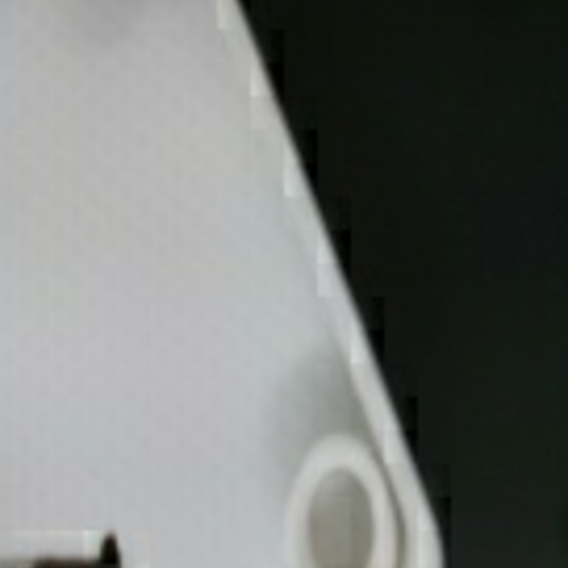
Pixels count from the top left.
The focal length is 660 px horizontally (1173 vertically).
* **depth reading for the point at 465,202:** 9.0 inches
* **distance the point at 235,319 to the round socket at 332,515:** 2.0 inches
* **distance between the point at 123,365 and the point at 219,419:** 1.4 inches
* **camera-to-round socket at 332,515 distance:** 8.7 inches
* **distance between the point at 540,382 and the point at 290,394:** 3.5 inches
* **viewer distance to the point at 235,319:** 9.1 inches
